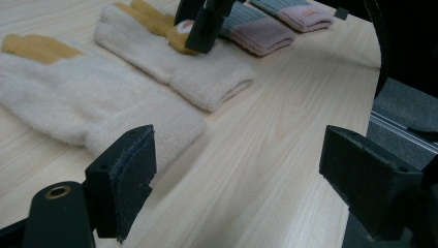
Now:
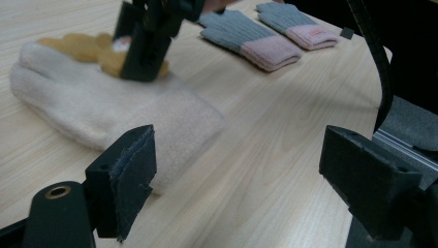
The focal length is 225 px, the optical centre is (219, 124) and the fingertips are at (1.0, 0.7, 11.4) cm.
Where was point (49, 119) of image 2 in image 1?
[21, 116]
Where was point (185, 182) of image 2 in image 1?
[173, 176]
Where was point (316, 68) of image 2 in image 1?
[310, 51]
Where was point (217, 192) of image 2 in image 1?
[208, 186]
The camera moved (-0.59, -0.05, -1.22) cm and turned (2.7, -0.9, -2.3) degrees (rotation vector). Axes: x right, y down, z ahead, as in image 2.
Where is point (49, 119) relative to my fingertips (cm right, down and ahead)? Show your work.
Match in image 1: (21, 116)
Lens distortion: small
With the camera's turn undone = (21, 116) rotated by (-2.7, 0.9, 2.3) degrees = (28, 119)
Parallax in x = 28 - 49 = -21 px
Pixels from centre = 28 - 219 = -191 px
Depth = (focal length * move right - pixels from centre * move ahead) / parallax = (225 * (-0.59) - (-191) * (-1.22)) / (-21) = (-132.75 - 233.02) / (-21) = -365.77 / (-21) = 17.4 cm
Right of the camera ≈ -13.3 cm
Down from the camera ≈ -0.4 cm
Offset = (right, down, depth) - fingertips = (-13.3, -0.4, 17.4) - (1.0, 0.7, 11.4) = (-14.3, -1.1, 6.0) cm
Between the fingers? no
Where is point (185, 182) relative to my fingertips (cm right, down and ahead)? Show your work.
Match in image 1: (173, 176)
Lens distortion: small
With the camera's turn undone = (173, 176) rotated by (-2.7, 0.9, 2.3) degrees = (174, 185)
Parallax in x = 174 - 185 = -11 px
Pixels from centre = 174 - 219 = -45 px
Depth = (focal length * move right - pixels from centre * move ahead) / parallax = (225 * (-0.59) - (-45) * (-1.22)) / (-11) = (-132.75 - 54.9) / (-11) = -187.65 / (-11) = 17.1 cm
Right of the camera = (x - centre x) * depth / focal length = (185 - 219) * 17.1 / 225 = -2.6 cm
Down from the camera = (y - centre y) * depth / focal length = (182 - 124) * 17.1 / 225 = 4.4 cm
Offset = (right, down, depth) - fingertips = (-2.6, 4.4, 17.1) - (1.0, 0.7, 11.4) = (-3.6, 3.7, 5.7) cm
Between the fingers? no
